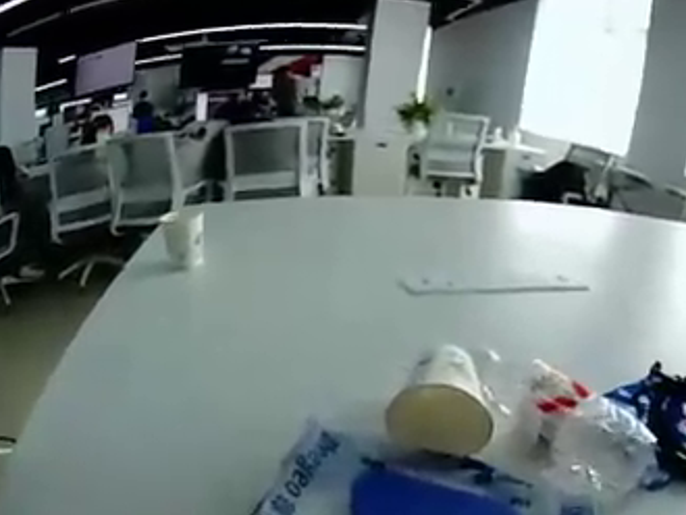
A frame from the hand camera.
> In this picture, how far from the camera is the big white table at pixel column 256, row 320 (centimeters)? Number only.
50.1
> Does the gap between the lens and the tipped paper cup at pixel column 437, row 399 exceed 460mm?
nope
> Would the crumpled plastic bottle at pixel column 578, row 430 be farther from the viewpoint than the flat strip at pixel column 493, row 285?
nope
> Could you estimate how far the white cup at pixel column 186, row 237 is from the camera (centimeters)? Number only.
64.6
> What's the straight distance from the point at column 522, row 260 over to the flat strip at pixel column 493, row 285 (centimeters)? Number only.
14.4
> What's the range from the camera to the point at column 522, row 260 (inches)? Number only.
27.8
